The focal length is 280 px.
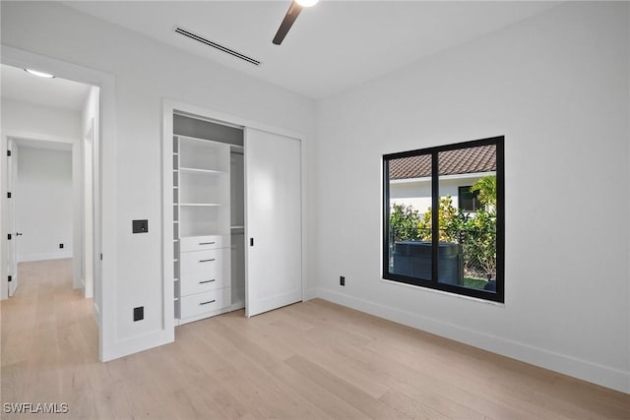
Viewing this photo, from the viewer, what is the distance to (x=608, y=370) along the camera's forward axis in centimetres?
201

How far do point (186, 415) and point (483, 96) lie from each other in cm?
342

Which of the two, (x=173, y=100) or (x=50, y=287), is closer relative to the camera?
(x=173, y=100)

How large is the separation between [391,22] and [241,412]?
3.17 m

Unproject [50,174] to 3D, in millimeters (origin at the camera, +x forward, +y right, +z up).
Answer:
(6973, -6533, 876)

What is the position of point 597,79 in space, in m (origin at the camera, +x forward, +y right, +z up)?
(2.07, 2.07, 0.96)

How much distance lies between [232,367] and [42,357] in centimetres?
167

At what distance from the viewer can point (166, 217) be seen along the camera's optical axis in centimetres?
271

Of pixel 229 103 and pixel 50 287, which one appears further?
pixel 50 287

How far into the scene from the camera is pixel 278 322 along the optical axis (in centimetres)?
325

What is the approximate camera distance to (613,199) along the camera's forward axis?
201 cm

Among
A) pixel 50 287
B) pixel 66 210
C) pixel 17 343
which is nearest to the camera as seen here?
pixel 17 343

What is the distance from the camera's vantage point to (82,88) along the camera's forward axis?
3643 mm

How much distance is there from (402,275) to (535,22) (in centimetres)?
263

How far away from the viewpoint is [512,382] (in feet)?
6.83

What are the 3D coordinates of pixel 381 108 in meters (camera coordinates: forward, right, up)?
(3.41, 0.80, 1.23)

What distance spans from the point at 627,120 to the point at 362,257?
2582mm

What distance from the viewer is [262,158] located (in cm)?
357

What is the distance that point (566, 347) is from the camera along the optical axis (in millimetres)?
2189

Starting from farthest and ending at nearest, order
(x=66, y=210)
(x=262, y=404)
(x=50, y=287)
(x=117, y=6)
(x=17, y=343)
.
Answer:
(x=66, y=210), (x=50, y=287), (x=17, y=343), (x=117, y=6), (x=262, y=404)

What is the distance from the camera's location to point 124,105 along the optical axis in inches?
98.6

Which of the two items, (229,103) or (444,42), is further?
(229,103)

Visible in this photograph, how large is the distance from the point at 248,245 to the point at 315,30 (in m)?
2.37
